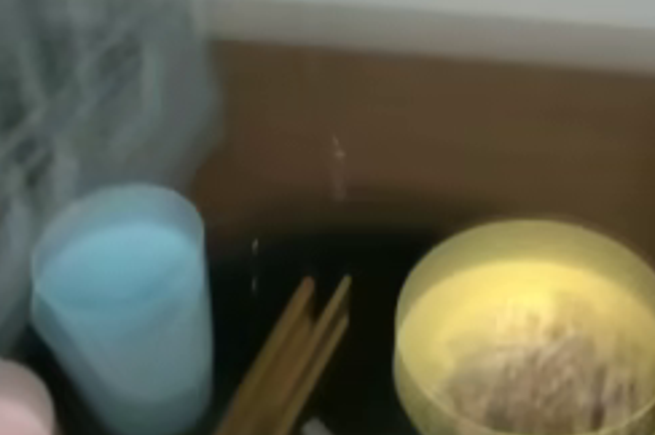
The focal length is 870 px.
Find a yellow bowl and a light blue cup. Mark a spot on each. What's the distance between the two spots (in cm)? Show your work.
Yellow bowl: pixel (519, 264), depth ≈ 42.6 cm
Light blue cup: pixel (119, 256), depth ≈ 41.8 cm
Offset in the image plane ≈ 19.3 cm
Depth offset = 42.6 − 41.8 = 0.8 cm
Total distance = √(offset in the image plane² + depth offset²) = √(19.3² + 0.8²) = 19.3 cm
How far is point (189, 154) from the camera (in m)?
0.572
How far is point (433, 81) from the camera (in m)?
0.612
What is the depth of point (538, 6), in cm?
63.5
